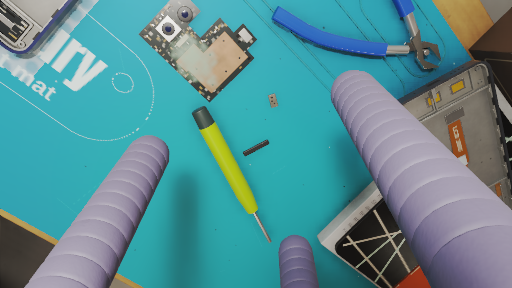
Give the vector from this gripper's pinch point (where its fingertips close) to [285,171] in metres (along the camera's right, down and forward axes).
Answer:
(0.018, 0.011, 0.091)

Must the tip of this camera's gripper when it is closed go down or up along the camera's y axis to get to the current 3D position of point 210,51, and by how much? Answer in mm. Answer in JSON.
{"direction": "up", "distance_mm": 66}

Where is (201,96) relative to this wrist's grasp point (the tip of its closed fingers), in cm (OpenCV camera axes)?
(-3.9, -4.0, 6.3)

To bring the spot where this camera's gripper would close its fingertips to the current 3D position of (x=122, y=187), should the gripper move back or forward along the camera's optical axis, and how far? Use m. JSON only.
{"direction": "back", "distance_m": 0.043}

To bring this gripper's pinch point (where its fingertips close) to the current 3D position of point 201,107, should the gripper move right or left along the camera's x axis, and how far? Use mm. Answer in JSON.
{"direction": "left", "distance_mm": 39}

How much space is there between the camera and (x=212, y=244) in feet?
0.795

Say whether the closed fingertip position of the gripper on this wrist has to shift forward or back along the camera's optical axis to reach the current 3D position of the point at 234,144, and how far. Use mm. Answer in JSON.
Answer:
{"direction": "forward", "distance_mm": 78}

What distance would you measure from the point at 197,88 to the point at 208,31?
0.036m

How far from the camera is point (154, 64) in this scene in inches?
7.59

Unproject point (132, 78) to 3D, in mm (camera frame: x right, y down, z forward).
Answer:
(-76, -41, 193)

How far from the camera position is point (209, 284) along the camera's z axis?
25.5cm

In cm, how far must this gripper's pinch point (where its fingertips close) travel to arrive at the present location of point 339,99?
5.0

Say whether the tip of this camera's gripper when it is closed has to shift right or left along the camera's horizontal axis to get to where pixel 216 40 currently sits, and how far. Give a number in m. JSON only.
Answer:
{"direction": "left", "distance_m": 0.028}

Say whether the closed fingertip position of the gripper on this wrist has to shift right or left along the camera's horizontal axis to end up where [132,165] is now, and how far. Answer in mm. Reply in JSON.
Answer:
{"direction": "left", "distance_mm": 46}

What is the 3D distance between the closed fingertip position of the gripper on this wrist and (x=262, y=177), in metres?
0.091

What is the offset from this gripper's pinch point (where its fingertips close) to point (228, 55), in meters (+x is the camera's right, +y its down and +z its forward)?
(-0.021, -0.064, 0.055)

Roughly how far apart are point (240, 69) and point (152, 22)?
59 mm

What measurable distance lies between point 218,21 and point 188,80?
40 millimetres

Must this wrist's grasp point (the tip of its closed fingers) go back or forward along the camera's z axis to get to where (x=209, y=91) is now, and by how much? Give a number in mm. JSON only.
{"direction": "forward", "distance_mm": 62}

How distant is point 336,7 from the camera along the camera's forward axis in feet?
0.651
